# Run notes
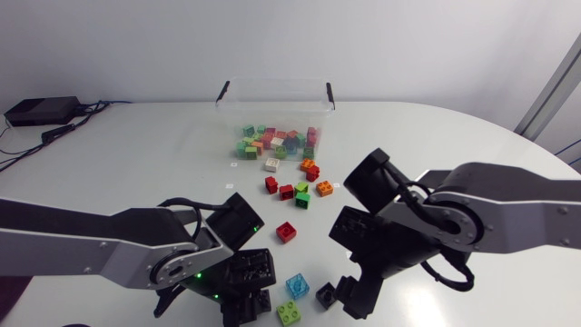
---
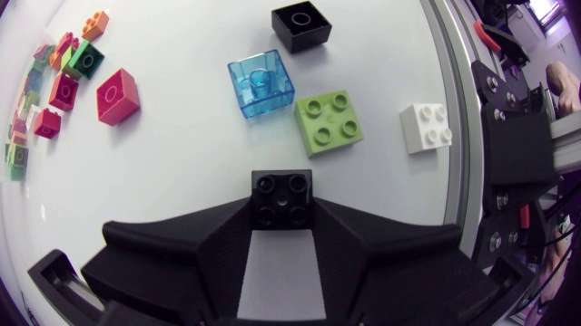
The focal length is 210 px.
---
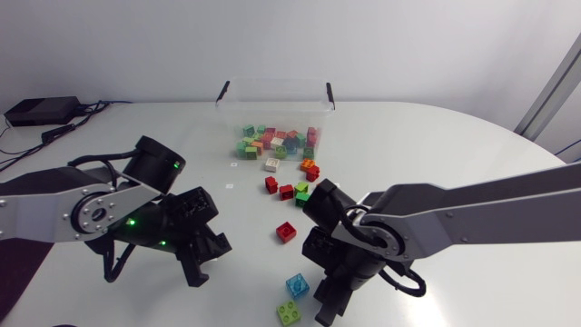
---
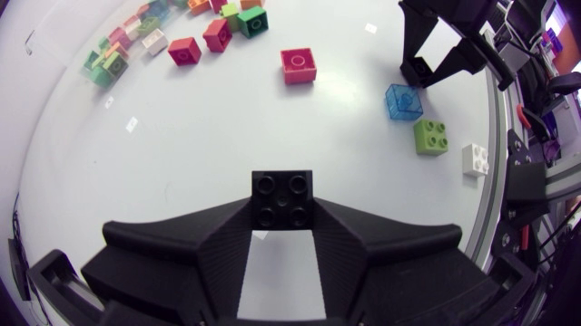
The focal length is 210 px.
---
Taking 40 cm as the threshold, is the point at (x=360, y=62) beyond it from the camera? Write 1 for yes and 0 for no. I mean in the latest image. 0
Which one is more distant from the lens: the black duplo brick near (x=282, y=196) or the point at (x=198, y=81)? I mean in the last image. the point at (x=198, y=81)
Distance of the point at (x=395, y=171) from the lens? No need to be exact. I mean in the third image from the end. 13 cm
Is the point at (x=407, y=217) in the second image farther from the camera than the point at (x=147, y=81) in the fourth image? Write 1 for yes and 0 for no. 0
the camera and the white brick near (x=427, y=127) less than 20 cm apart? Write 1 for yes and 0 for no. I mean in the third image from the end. 1
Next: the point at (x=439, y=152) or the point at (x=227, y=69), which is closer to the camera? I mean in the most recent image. the point at (x=439, y=152)
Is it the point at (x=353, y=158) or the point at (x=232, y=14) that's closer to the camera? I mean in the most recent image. the point at (x=353, y=158)
